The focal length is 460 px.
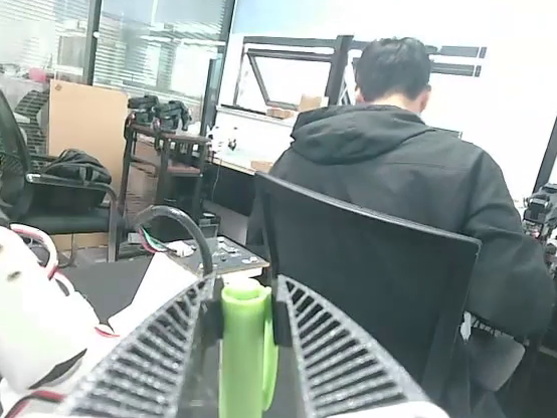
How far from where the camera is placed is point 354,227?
0.683m

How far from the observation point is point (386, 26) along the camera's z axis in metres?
2.294

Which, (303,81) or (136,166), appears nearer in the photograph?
(136,166)

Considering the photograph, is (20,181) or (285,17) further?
(285,17)

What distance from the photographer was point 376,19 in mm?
2338

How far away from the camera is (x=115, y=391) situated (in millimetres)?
82

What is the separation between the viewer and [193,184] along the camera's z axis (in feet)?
7.061

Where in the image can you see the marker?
(245, 359)

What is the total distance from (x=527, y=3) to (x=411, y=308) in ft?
5.645

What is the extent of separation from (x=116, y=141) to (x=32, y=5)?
985 mm

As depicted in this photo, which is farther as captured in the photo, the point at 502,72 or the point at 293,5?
the point at 293,5

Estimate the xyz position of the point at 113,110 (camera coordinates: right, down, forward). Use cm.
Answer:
(-70.4, -42.2, 194.3)

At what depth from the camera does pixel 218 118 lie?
8.216ft

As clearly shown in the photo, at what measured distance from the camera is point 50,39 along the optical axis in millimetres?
2405

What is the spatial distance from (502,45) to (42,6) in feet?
7.262

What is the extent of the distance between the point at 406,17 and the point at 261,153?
0.959 metres

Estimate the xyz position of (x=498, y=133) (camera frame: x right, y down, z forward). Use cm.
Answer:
(91.2, -31.5, 191.2)

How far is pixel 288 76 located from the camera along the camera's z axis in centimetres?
277.4
